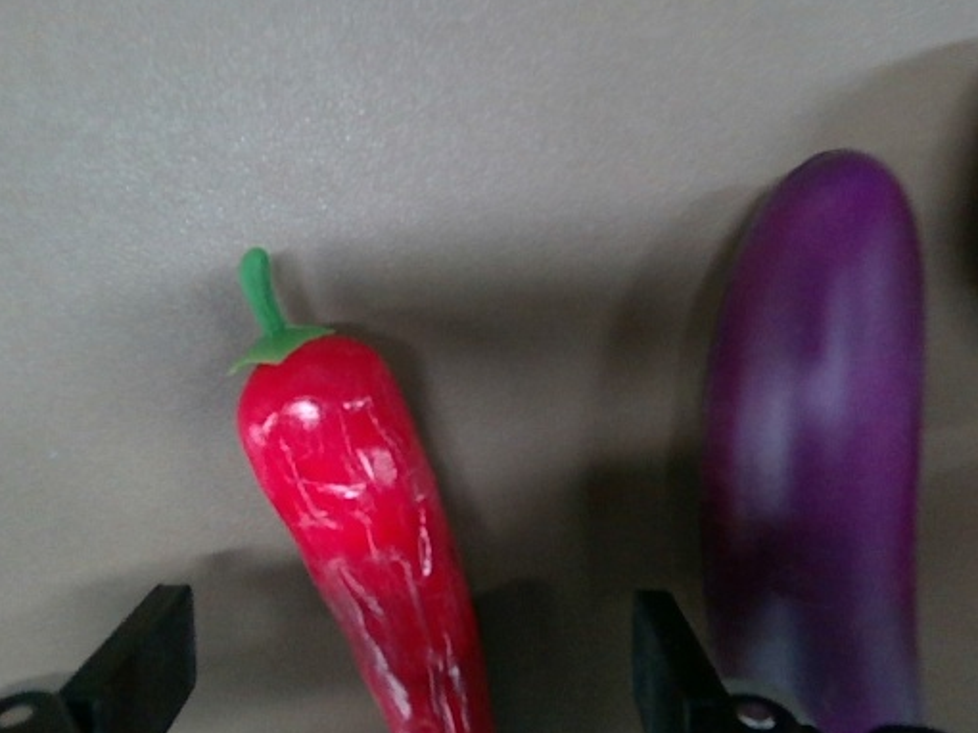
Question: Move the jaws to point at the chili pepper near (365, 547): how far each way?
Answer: Left: 0.8cm; up: 2.2cm

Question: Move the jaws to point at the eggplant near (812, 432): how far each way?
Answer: Right: 7.3cm; up: 4.5cm

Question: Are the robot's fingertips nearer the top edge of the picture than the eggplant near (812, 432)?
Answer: No

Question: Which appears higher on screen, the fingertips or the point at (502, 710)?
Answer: The fingertips

